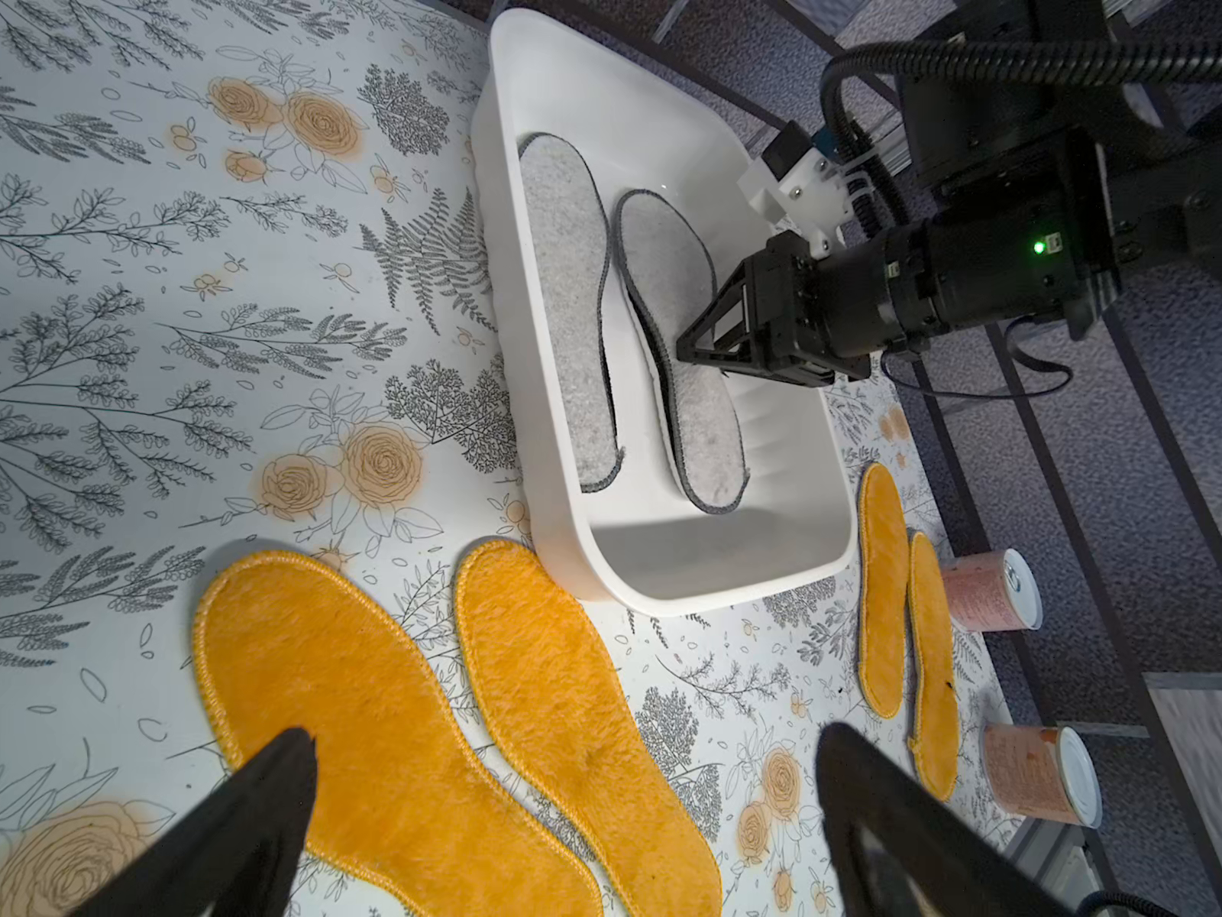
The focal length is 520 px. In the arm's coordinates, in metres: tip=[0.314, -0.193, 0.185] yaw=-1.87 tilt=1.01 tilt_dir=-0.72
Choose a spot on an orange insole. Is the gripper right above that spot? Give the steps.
Orange insole: at (544, 679)
Spot straight below the gripper: (349, 721)
Error right in the picture ≈ 0.097 m
Error up in the picture ≈ 0.017 m
Picture right, in the arm's axes = (cos(yaw), sin(yaw)) = (cos(-1.87), sin(-1.87)) = (-0.295, -0.956)
Picture up, in the arm's axes = (-sin(yaw), cos(yaw)) = (0.956, -0.295)
Move = error right * picture right + error up * picture up = 0.097 * (-0.295, -0.956) + 0.017 * (0.956, -0.295) = (-0.012, -0.098) m
Target = tip + move = (0.314, -0.193) + (-0.012, -0.098) = (0.302, -0.291) m
Length of the move = sqrt((-0.012)^2 + (-0.098)^2) = 0.099 m
Lined up (within 0.02 m)? 0.099 >= 0.02, so no
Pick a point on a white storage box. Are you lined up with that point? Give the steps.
White storage box: at (630, 545)
Spot straight below the gripper: (349, 721)
Error right in the picture ≈ 0.158 m
Error up in the picture ≈ 0.093 m
Picture right, in the arm's axes = (cos(yaw), sin(yaw)) = (cos(-1.87), sin(-1.87)) = (-0.295, -0.956)
Picture up, in the arm's axes = (-sin(yaw), cos(yaw)) = (0.956, -0.295)
Move = error right * picture right + error up * picture up = 0.158 * (-0.295, -0.956) + 0.093 * (0.956, -0.295) = (0.042, -0.178) m
Target = tip + move = (0.314, -0.193) + (0.042, -0.178) = (0.356, -0.371) m
Length of the move = sqrt(0.042^2 + (-0.178)^2) = 0.183 m
Lined up (within 0.02 m)? 0.183 >= 0.02, so no
